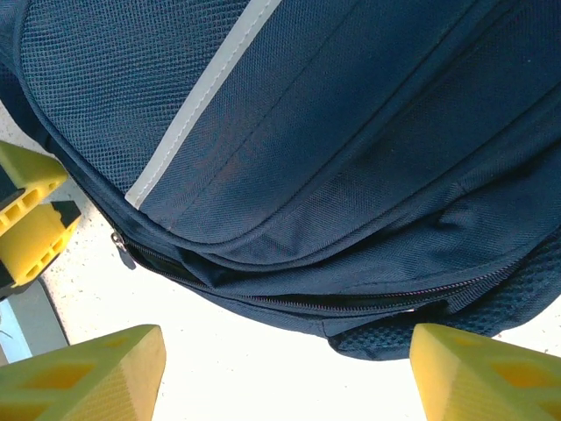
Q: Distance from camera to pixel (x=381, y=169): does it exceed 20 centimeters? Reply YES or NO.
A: NO
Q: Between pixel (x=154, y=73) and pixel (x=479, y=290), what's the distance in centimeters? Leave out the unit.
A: 17.4
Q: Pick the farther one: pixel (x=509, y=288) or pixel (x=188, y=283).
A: pixel (x=188, y=283)
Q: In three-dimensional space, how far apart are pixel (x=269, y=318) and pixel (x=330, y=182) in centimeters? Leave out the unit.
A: 8.5
